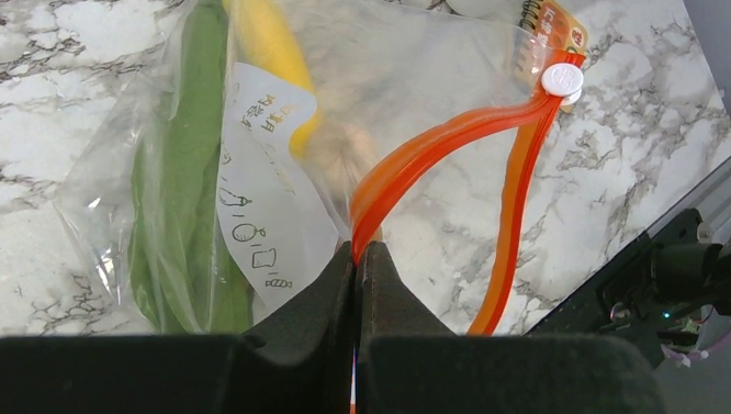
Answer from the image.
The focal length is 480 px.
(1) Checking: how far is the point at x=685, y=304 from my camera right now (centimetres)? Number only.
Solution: 48.1
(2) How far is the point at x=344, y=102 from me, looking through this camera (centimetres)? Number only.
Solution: 37.8
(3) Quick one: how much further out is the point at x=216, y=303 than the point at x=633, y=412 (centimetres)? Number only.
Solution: 24.9
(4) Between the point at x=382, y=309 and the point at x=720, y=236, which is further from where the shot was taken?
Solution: point at x=720, y=236
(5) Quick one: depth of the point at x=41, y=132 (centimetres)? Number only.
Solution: 29.1
